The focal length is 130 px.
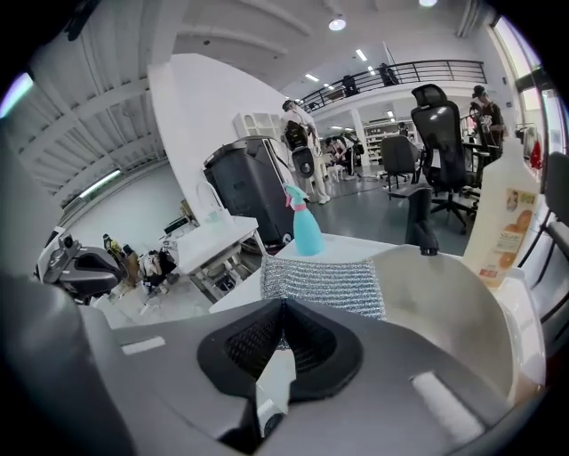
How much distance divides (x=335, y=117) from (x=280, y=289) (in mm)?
6711

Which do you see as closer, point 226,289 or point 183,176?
point 183,176

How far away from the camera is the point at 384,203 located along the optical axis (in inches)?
61.37

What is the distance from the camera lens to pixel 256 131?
2115mm

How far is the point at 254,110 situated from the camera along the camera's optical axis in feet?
6.65

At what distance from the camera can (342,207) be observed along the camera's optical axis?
6.093 feet

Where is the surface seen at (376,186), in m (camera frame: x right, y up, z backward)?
(1.743, 0.849, -2.199)

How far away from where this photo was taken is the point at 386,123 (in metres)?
3.31

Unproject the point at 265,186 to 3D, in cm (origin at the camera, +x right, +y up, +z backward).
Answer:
(-16.6, 38.2, -111.2)

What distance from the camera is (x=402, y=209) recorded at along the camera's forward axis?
4.231 feet

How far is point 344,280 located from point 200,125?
2.62 m

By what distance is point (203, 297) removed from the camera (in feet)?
4.86

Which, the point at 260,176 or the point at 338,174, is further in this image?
the point at 338,174

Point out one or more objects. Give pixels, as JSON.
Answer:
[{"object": "cream plastic bottle", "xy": [502, 223]}]

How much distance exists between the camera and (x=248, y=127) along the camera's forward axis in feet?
6.55

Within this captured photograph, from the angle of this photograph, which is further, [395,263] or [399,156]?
[399,156]

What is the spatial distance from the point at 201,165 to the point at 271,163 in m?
0.71

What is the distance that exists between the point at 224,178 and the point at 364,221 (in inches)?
59.26
